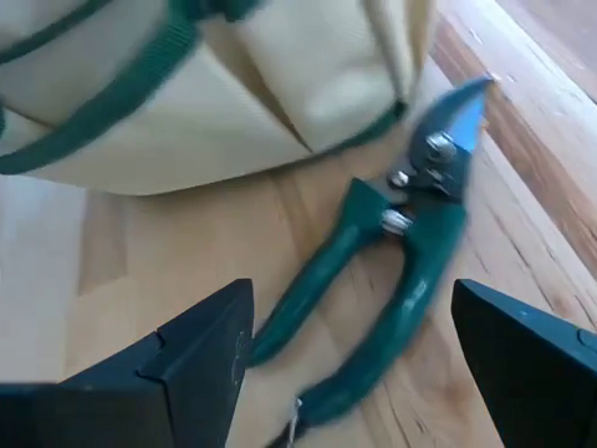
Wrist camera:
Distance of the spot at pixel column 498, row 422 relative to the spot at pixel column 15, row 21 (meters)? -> 0.158 metres.
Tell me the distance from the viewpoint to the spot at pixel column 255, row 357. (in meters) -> 0.153 metres.
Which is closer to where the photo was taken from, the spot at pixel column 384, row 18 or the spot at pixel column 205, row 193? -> The spot at pixel column 384, row 18.
